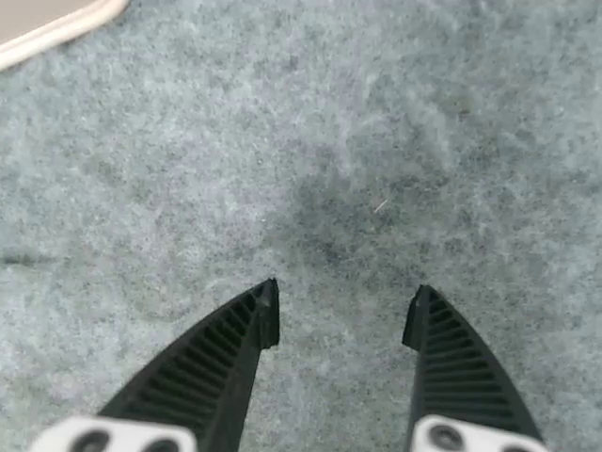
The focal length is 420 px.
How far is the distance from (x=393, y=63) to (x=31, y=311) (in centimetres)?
15.1

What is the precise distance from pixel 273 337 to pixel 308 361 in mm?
28

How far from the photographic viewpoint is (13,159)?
0.148 meters

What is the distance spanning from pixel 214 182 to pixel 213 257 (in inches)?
1.01

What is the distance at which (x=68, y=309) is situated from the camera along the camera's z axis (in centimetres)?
14.9

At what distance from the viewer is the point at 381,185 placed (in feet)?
0.461

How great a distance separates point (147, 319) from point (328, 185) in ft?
0.256

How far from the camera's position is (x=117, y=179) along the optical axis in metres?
0.147

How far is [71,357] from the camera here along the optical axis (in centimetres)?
15.0

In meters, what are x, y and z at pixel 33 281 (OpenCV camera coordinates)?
(-0.097, 0.019, 0.150)

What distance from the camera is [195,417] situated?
81mm

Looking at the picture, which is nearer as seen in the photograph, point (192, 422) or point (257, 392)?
point (192, 422)

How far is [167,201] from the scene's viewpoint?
146 millimetres

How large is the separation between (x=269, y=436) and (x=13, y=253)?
0.361 feet

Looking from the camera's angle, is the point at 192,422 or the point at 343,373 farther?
the point at 343,373

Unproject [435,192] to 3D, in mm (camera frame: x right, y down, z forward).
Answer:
(41, -11, 139)

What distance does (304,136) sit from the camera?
0.465 feet

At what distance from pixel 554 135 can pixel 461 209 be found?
0.037m

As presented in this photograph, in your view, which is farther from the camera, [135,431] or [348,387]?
[348,387]

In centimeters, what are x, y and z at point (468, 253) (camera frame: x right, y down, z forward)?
(5.2, 0.9, 14.0)

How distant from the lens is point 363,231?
14.1cm
